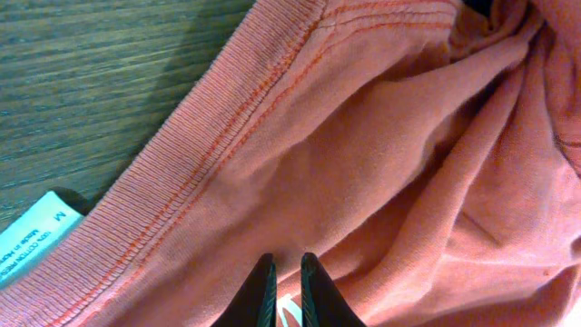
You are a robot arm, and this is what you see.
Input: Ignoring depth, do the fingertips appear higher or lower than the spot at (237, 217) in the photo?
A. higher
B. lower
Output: B
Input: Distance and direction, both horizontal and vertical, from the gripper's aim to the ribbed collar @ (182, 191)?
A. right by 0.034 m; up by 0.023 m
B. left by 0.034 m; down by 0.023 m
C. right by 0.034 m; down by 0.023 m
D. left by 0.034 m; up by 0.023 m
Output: D
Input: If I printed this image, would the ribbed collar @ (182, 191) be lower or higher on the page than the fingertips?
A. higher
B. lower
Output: A
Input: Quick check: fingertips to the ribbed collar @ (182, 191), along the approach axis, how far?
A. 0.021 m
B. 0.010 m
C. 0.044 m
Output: B
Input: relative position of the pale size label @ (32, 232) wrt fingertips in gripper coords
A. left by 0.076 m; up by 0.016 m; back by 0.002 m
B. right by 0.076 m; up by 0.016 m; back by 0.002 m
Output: A
